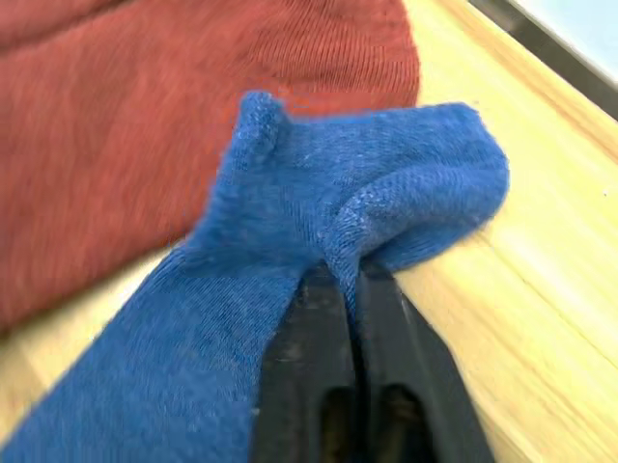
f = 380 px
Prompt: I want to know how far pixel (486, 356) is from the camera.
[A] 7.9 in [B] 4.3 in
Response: B

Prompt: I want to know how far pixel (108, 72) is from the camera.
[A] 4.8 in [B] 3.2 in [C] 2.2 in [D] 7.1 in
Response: A

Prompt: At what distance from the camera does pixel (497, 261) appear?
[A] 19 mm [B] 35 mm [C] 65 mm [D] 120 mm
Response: D

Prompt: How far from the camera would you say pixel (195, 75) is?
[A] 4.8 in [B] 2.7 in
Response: A

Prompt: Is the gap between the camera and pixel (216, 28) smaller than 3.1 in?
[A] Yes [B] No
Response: B

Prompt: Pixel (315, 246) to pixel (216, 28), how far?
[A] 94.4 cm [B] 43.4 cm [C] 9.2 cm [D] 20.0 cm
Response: C

